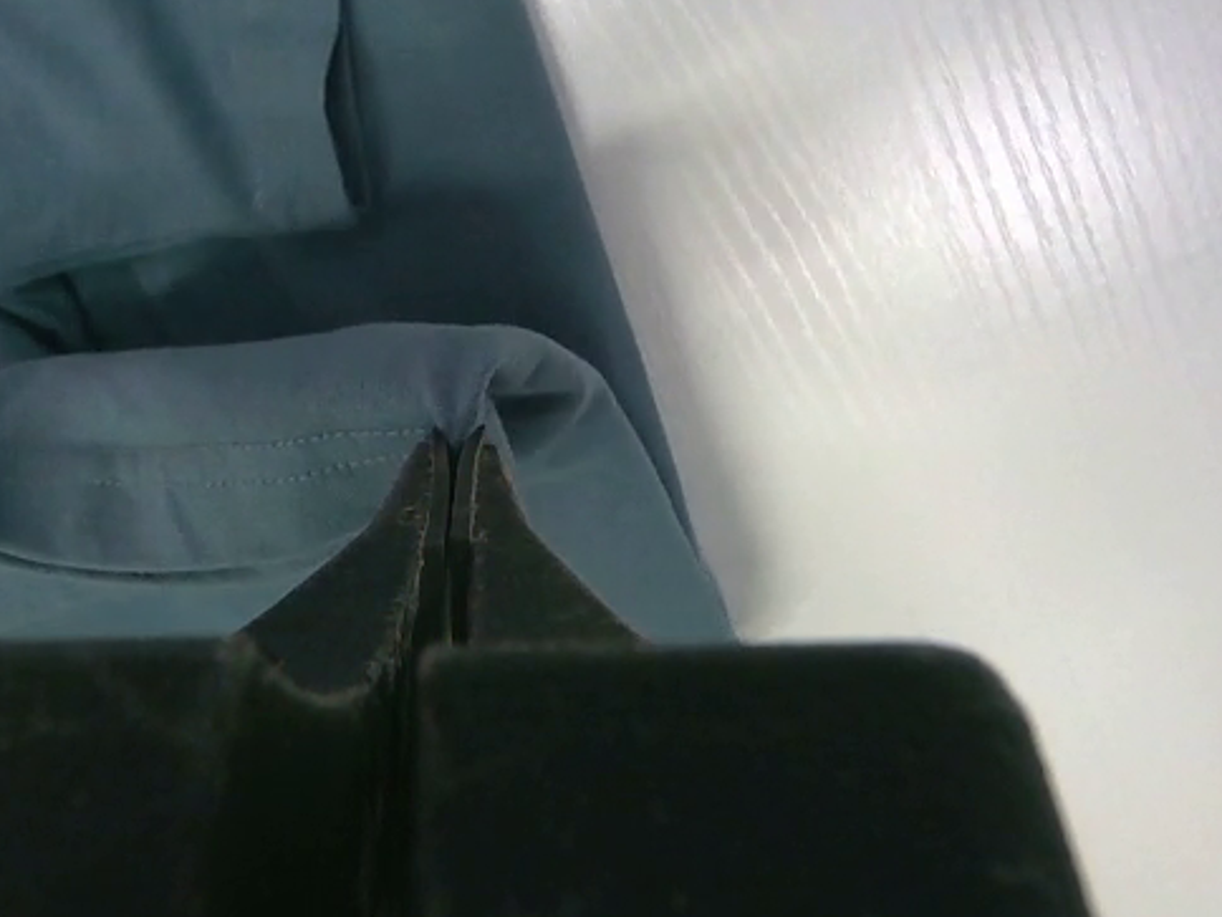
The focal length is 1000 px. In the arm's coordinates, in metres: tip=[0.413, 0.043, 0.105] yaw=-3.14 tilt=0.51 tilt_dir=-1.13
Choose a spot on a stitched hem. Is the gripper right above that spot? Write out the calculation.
Stitched hem: at (193, 468)
Spot straight below the gripper: (558, 276)
Offset right in the picture ≈ -0.052 m
Offset up in the picture ≈ -0.013 m
Picture right, in the arm's axes = (cos(yaw), sin(yaw)) = (cos(-3.14), sin(-3.14)) = (-1.000, -0.002)
Picture up, in the arm's axes = (-sin(yaw), cos(yaw)) = (0.002, -1.000)
Move = offset right × picture right + offset up × picture up = -0.052 × (-1.000, -0.002) + (-0.013) × (0.002, -1.000) = (0.052, 0.013) m
New position = tip + move = (0.413, 0.043) + (0.052, 0.013) = (0.465, 0.056) m
Distance to move = √(0.052² + 0.013²) = 0.054 m
Lined up (within 0.02 m)? 0.054 ≥ 0.02, so no
